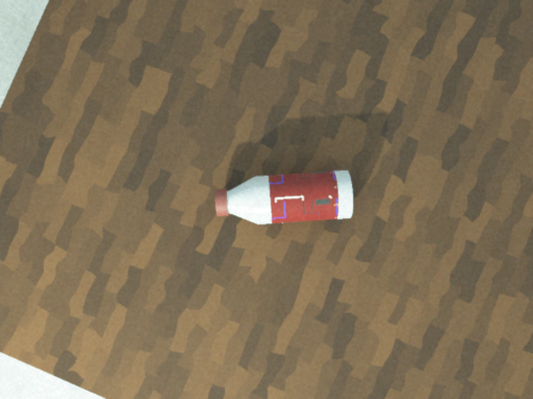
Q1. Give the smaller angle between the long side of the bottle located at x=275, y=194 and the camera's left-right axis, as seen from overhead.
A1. 4°.

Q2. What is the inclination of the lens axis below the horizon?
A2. 89°.

